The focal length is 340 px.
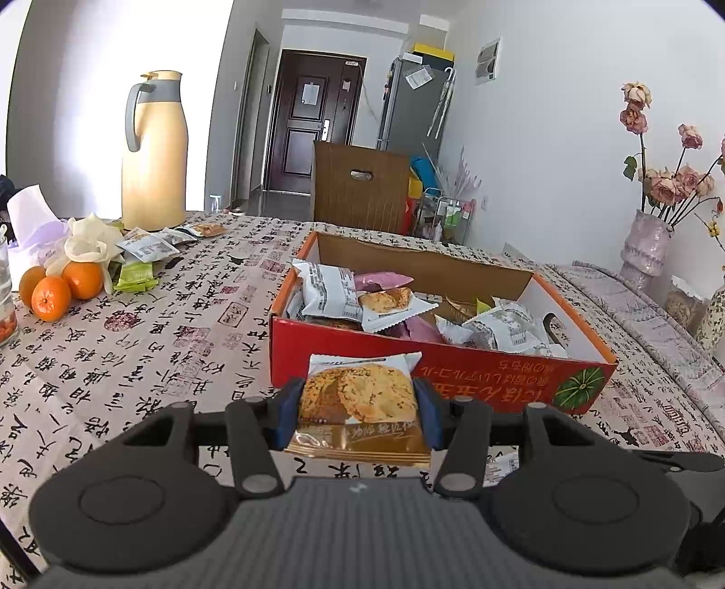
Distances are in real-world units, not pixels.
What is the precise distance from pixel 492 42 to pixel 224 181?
8.659 feet

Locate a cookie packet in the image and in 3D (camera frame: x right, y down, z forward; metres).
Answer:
(360,394), at (0.000, 0.037, 0.132)

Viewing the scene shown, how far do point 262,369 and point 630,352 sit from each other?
1.859 ft

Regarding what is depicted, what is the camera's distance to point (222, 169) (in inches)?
111.61

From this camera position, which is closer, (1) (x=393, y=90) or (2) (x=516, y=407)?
(2) (x=516, y=407)

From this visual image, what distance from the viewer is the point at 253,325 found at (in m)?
0.347

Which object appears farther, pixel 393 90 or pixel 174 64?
pixel 393 90

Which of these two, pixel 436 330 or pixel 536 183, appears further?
pixel 536 183

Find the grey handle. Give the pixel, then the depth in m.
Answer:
[131,119], 0.410 m

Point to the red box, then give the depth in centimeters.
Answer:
(435, 362), 25.1 centimeters

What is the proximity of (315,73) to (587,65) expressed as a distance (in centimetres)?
395.7

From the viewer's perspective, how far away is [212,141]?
2.392m

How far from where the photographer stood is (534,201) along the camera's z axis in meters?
1.412

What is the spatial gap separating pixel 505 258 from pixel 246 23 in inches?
124.38

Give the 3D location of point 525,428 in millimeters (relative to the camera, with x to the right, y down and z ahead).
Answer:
(48, 36, 84)

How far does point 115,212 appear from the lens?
2.408 metres

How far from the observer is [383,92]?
4.006 meters

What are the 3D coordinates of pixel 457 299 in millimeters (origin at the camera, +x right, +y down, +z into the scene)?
(141, -3, 477)

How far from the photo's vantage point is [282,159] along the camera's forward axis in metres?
4.347

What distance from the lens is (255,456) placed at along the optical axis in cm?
6.8
